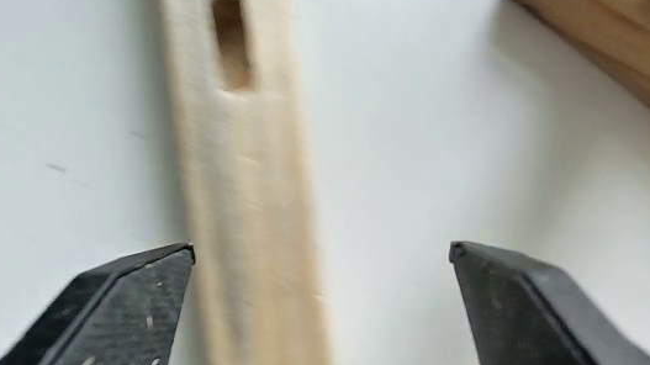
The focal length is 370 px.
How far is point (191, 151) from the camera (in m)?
0.109
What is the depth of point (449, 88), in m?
0.131
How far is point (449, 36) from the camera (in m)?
0.131
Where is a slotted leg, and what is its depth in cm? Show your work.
Location: (243, 159)
Edge pixels: (181, 161), (302, 147)
Span in pixels = √((302 − 181)² + (161 − 147)²) = 122 px
True span ≈ 3.6 cm
Distance from the camera = focal length × true span / span in pixels = 370 × 3.6 / 122 = 10.9 cm
